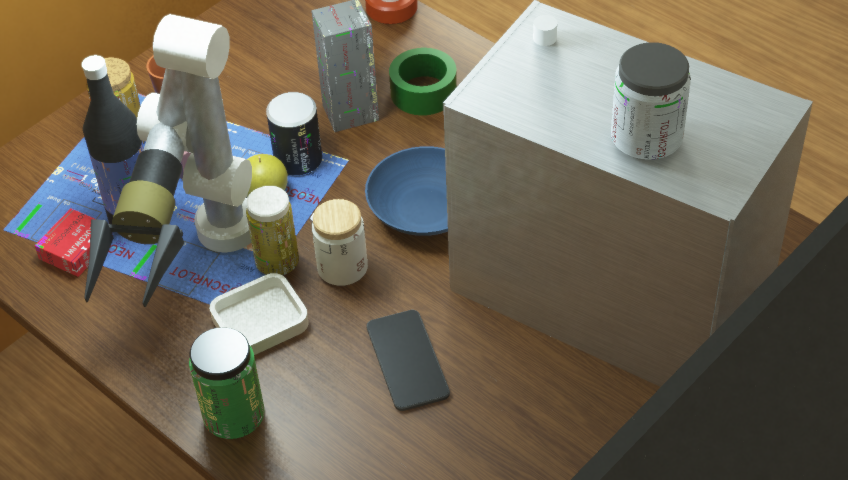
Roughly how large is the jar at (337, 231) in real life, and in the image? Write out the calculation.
Real size ≈ 12.4 cm
Endpoints: (334, 199), (344, 284)
Size in pixels = sqrt((344 - 334)^2 + (284 - 199)^2) = 86 px
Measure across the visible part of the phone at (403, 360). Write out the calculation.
Real size ≈ 7.6 cm
Endpoints: (381, 369), (433, 350)
Size in pixels = sqrt((433 - 381)^2 + (369 - 350)^2) = 55 px
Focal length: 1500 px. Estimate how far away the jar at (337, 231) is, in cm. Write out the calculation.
Distance from the camera = focal length * real size / size in pixels = 1500 * 12.4 / 86 = 216.3 cm
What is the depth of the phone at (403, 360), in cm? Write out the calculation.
Distance from the camera = focal length * real size / size in pixels = 1500 * 7.6 / 55 = 207.3 cm
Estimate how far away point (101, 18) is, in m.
2.628
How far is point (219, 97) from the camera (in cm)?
198.5
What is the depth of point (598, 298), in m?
1.926
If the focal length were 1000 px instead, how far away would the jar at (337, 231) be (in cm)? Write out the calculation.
Distance from the camera = focal length * real size / size in pixels = 1000 * 12.4 / 86 = 144.2 cm
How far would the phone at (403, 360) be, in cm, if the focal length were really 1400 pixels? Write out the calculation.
Distance from the camera = focal length * real size / size in pixels = 1400 * 7.6 / 55 = 193.5 cm
